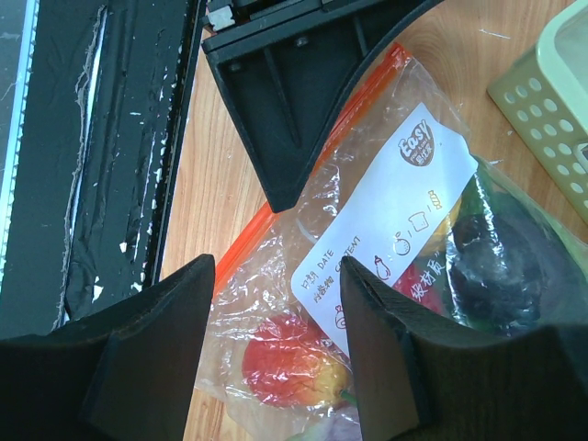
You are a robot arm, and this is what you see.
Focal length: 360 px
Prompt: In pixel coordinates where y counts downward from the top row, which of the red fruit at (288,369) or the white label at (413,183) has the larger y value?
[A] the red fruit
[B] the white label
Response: A

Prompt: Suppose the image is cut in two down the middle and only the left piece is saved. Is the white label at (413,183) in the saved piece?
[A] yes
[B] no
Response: B

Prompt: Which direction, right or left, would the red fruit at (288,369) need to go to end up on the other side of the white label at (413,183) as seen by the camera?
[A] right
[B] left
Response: A

